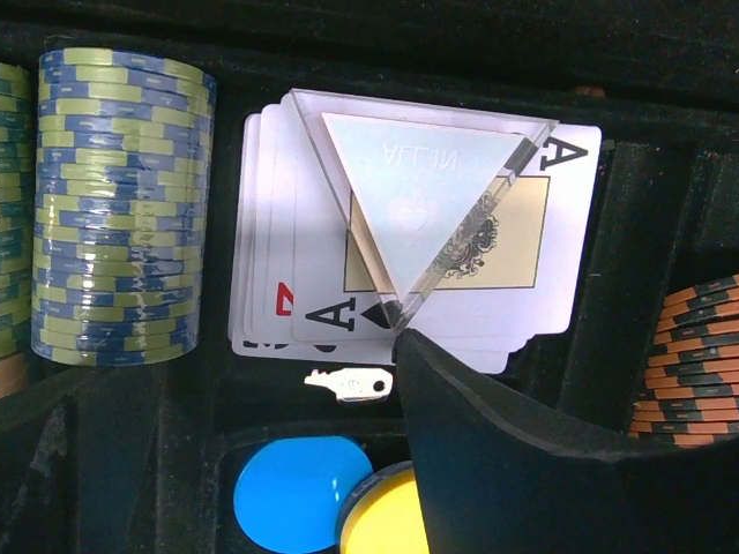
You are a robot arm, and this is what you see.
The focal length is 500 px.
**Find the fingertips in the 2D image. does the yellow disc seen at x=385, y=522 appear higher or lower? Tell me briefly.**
The yellow disc seen at x=385, y=522 is lower in the 2D image.

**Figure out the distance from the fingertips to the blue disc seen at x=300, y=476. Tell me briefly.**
About 0.054 m straight-line.

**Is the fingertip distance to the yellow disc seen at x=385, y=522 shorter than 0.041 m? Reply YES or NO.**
NO

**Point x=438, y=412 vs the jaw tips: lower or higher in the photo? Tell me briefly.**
In the photo, point x=438, y=412 appears lower than the jaw tips.

